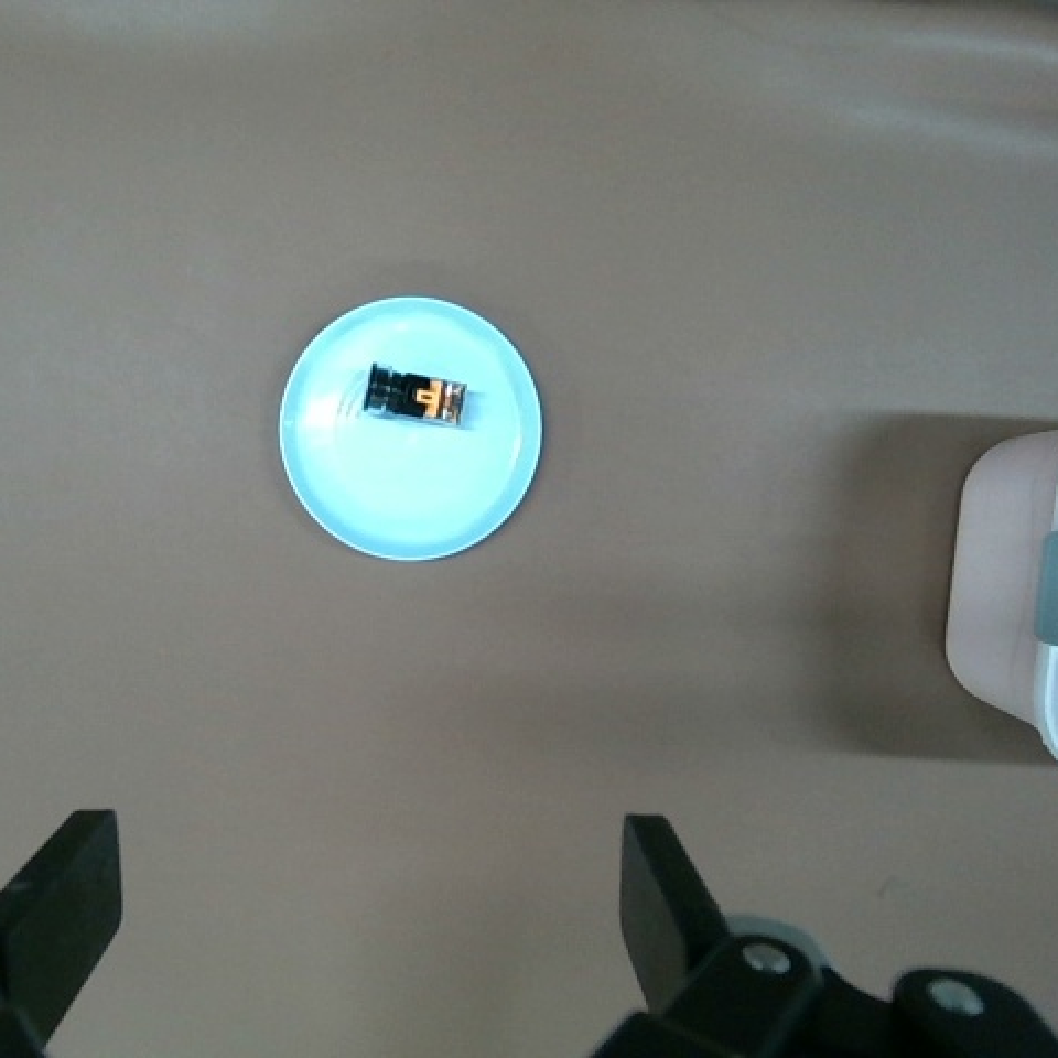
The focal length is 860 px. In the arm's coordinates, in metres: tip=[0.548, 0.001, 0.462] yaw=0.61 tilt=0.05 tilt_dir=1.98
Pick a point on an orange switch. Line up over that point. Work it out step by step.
Orange switch: pixel (417, 397)
Going straight down, the gripper lands at: (404, 600)
Error right in the picture ≈ 0.013 m
Error up in the picture ≈ 0.143 m
Picture right, in the arm's axes = (cos(yaw), sin(yaw)) = (cos(0.61), sin(0.61)) = (0.820, 0.573)
Picture up, in the arm's axes = (-sin(yaw), cos(yaw)) = (-0.573, 0.820)
Move = error right × picture right + error up × picture up = 0.013 × (0.820, 0.573) + 0.143 × (-0.573, 0.820) = (-0.071, 0.125) m
New position = tip + move = (0.548, 0.001) + (-0.071, 0.125) = (0.477, 0.126) m
Length of the move = √((-0.071)² + 0.125²) = 0.144 m
Already lined up (within 0.02 m)? 0.144 ≥ 0.02, so no
